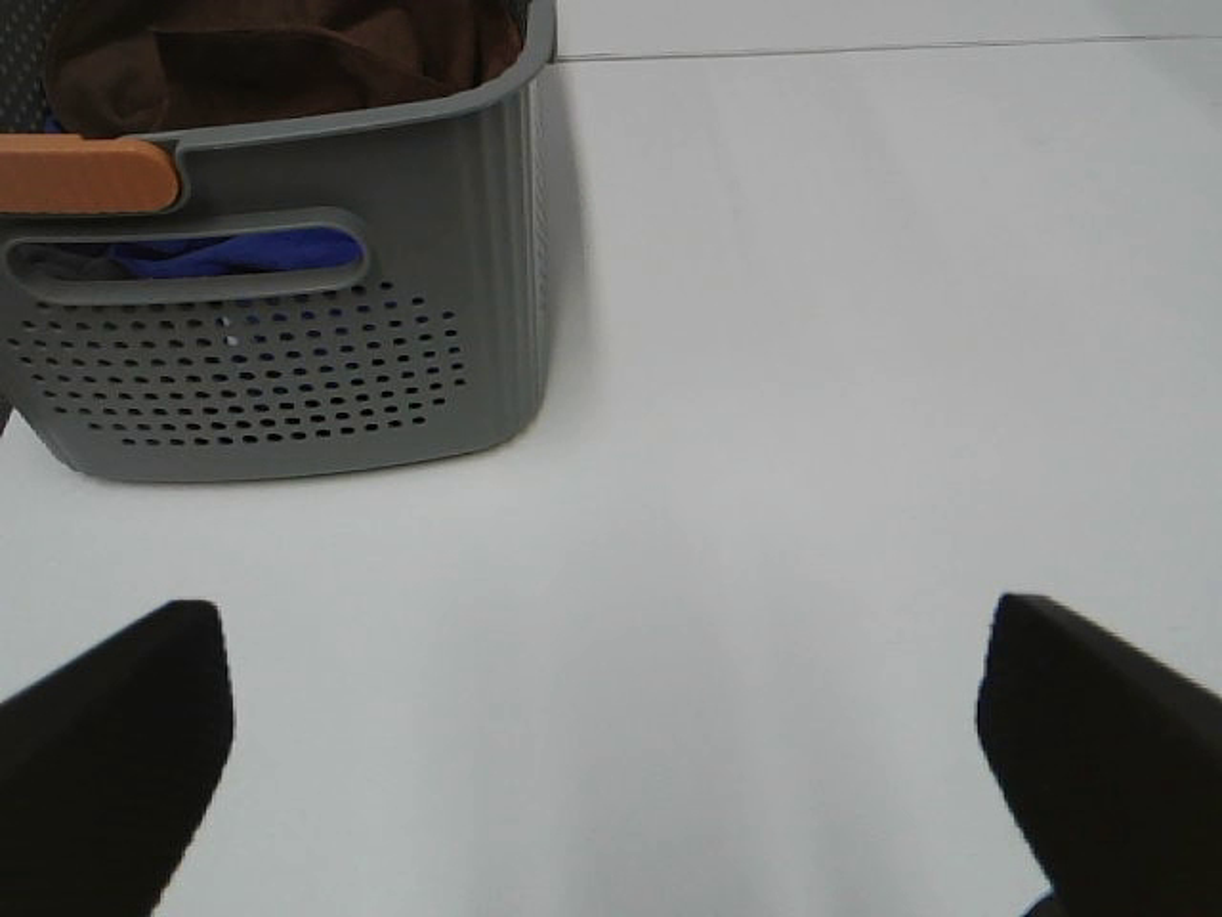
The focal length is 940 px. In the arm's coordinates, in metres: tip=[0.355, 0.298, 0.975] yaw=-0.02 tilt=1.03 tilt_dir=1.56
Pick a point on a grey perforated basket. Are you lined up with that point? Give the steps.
Grey perforated basket: pixel (287, 362)
Going straight down, the gripper lands: below the picture
Gap right in the picture ≈ -0.126 m
Gap up in the picture ≈ 0.200 m
Picture right, in the arm's axes = (cos(yaw), sin(yaw)) = (cos(-0.02), sin(-0.02)) = (1.000, -0.020)
Picture up, in the arm's axes = (-sin(yaw), cos(yaw)) = (0.020, 1.000)
Move = gap right · picture right + gap up · picture up = -0.126 · (1.000, -0.020) + 0.200 · (0.020, 1.000) = (-0.122, 0.203) m
Target = tip + move = (0.355, 0.298) + (-0.122, 0.203) = (0.233, 0.501) m
Length of the move = √((-0.122)² + 0.203²) = 0.237 m
Lined up (within 0.02 m)? 0.237 ≥ 0.02, so no
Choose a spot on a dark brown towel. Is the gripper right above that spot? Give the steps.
Dark brown towel: pixel (287, 48)
Going straight down, the gripper lands: below the picture
Gap right in the picture ≈ -0.146 m
Gap up in the picture ≈ 0.354 m
Picture right, in the arm's axes = (cos(yaw), sin(yaw)) = (cos(-0.02), sin(-0.02)) = (1.000, -0.020)
Picture up, in the arm's axes = (-sin(yaw), cos(yaw)) = (0.020, 1.000)
Move = gap right · picture right + gap up · picture up = -0.146 · (1.000, -0.020) + 0.354 · (0.020, 1.000) = (-0.139, 0.357) m
Target = tip + move = (0.355, 0.298) + (-0.139, 0.357) = (0.216, 0.655) m
Length of the move = √((-0.139)² + 0.357²) = 0.383 m
Lined up (within 0.02 m)? 0.383 ≥ 0.02, so no
